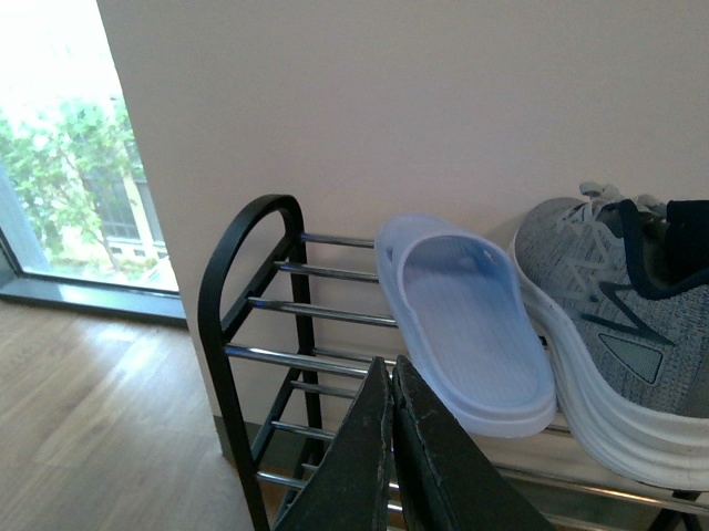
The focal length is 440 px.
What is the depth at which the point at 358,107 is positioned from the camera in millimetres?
429

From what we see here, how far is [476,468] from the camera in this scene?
0.066 m

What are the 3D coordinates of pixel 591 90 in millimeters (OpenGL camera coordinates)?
(206, 158, -382)

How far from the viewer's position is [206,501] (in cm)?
79.8

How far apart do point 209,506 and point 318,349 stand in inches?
17.42

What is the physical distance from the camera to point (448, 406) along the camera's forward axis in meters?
0.254

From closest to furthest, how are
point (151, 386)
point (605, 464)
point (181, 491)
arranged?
1. point (605, 464)
2. point (181, 491)
3. point (151, 386)

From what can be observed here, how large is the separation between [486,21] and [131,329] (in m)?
1.290

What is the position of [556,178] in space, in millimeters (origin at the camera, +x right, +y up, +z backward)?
(195, 89, -425)

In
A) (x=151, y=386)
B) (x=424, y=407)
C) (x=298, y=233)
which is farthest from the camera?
(x=151, y=386)

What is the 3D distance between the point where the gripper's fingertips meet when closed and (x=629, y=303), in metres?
0.186

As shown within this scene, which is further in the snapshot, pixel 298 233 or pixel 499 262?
pixel 298 233

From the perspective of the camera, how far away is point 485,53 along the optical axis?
1.256ft

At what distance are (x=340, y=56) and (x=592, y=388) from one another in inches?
13.53

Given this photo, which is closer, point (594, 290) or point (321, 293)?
point (594, 290)

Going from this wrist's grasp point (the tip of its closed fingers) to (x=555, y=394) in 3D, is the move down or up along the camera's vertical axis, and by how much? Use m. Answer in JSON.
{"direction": "down", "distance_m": 0.050}

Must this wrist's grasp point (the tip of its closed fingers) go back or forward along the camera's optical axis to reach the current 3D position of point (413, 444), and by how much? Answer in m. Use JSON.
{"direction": "back", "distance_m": 0.025}

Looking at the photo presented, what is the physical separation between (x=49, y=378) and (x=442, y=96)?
48.70 inches

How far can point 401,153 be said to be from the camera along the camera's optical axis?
0.443 m

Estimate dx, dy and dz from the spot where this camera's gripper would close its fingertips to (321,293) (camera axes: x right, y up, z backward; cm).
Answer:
(-4.9, -0.6, -45.6)

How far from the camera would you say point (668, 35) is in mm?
352

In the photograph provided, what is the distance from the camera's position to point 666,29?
350mm

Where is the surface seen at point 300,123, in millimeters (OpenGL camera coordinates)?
(-55, 150, -448)

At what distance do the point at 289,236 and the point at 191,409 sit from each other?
74.4 cm

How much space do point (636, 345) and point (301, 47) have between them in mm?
366

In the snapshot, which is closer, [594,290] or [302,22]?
[594,290]

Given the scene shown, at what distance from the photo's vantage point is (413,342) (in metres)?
0.301
